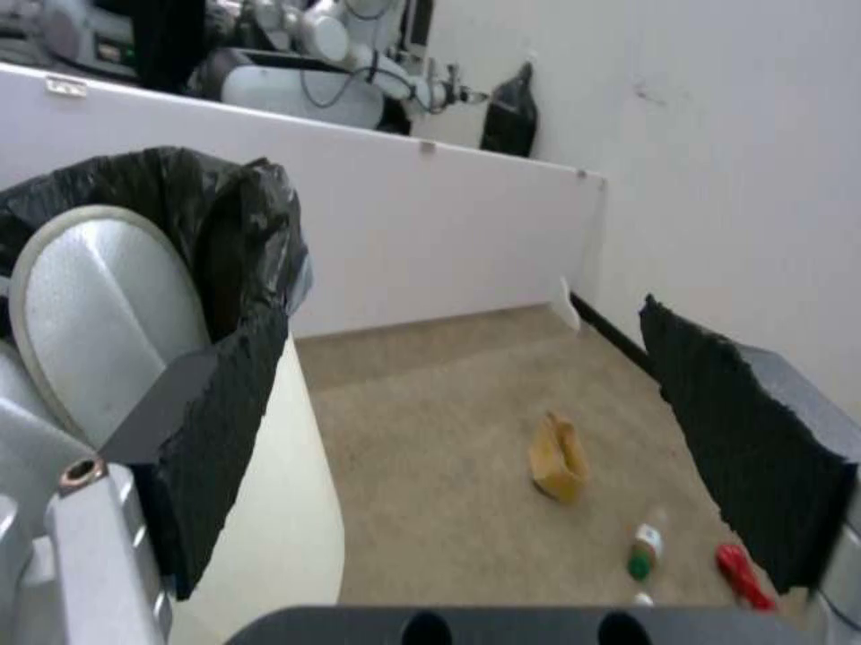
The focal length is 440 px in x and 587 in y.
**Order the paper bag and the slipper by distance to the camera: which is closest?**
slipper

**The paper bag: how wide, in cm?**
14.1

**Can you measure the slipper to the paper bag, in cm?**
87.5

